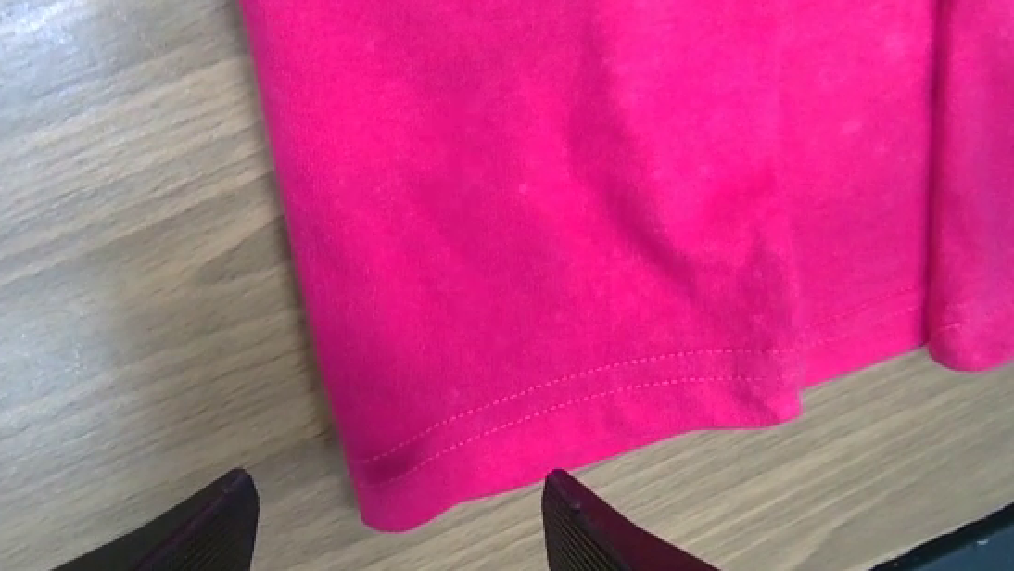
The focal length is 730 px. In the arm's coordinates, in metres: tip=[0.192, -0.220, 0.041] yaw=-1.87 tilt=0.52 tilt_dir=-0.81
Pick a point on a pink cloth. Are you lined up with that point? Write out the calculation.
Pink cloth: pixel (616, 191)
Where the gripper would land: (369, 431)
Error right in the image ≈ 0.058 m
Error up in the image ≈ 0.053 m
Image right, in the arm's axes = (cos(yaw), sin(yaw)) = (cos(-1.87), sin(-1.87)) = (-0.295, -0.956)
Image up, in the arm's axes = (-sin(yaw), cos(yaw)) = (0.956, -0.295)
Move = error right × image right + error up × image up = 0.058 × (-0.295, -0.956) + 0.053 × (0.956, -0.295) = (0.034, -0.071) m
New position = tip + move = (0.192, -0.220) + (0.034, -0.071) = (0.226, -0.291) m
Distance to move = √(0.034² + (-0.071)²) = 0.079 m
Lined up (within 0.02 m)? 0.079 ≥ 0.02, so no
